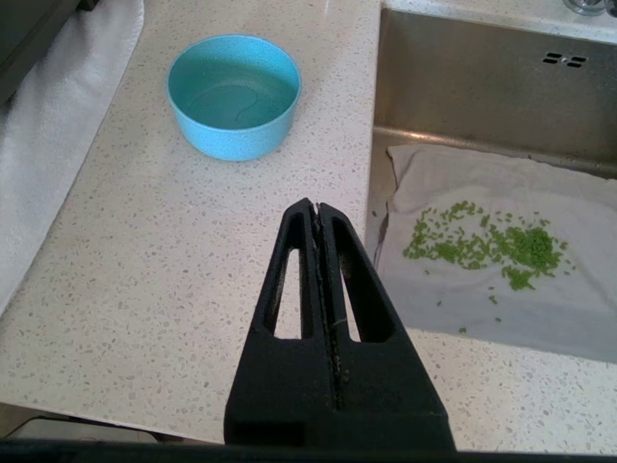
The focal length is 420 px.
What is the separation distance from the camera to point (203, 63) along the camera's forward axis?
0.363 m

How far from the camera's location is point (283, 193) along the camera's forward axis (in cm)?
35.2

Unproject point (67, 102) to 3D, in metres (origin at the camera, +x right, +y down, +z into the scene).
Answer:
(-0.226, -0.121, 0.369)

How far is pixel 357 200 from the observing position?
1.163 feet

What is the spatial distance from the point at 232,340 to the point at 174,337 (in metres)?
0.042

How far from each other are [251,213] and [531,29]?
0.434m

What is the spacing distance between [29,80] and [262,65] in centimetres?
22.4

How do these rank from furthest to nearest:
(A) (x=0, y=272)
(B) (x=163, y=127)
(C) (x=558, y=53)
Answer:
(C) (x=558, y=53) → (B) (x=163, y=127) → (A) (x=0, y=272)

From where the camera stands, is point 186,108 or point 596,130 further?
point 596,130

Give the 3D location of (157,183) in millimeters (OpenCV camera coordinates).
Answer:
(-129, -41, 344)

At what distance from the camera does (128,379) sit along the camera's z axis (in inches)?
10.80

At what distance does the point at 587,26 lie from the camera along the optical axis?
1.714ft

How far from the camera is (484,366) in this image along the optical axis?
1.041ft

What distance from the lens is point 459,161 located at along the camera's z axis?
0.658 metres

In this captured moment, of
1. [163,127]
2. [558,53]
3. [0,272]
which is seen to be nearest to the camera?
[0,272]

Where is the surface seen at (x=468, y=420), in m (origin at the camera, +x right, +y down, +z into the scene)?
(0.112, 0.133, 0.299)

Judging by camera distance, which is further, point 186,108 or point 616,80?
point 616,80

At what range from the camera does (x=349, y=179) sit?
0.365 metres

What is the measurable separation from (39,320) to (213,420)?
0.480 ft

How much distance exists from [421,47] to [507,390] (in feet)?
1.413

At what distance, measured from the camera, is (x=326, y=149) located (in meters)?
0.378

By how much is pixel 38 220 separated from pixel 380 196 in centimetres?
45.3

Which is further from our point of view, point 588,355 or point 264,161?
point 588,355
